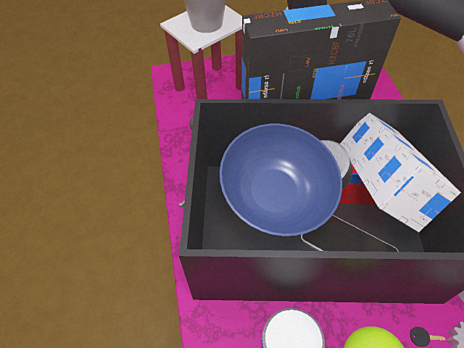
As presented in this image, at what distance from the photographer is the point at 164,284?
152.7 centimetres

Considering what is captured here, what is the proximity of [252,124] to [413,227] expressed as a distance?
0.287m

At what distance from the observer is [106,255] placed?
1601mm

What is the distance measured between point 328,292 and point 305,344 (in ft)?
0.257

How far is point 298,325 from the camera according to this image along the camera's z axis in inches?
20.99

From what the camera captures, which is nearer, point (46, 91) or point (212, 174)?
point (212, 174)

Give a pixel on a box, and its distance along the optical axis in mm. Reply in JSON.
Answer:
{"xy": [317, 51], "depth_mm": 547}

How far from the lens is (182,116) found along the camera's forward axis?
0.810 metres

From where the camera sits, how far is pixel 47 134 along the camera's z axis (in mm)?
1988

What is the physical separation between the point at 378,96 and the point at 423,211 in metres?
0.436

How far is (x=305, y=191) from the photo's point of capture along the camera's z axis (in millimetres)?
553

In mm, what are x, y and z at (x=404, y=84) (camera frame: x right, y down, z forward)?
(968, -503, 2160)

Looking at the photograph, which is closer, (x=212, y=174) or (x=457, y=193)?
(x=457, y=193)

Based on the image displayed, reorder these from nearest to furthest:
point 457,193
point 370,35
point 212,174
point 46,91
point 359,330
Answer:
point 457,193 < point 359,330 < point 370,35 < point 212,174 < point 46,91

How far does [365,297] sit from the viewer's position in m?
0.564

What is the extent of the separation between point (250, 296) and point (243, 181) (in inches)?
6.75

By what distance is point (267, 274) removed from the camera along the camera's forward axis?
1.621ft

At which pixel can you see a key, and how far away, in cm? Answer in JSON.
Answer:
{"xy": [423, 337], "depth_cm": 55.1}

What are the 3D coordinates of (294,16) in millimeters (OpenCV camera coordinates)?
(87, -219, 534)
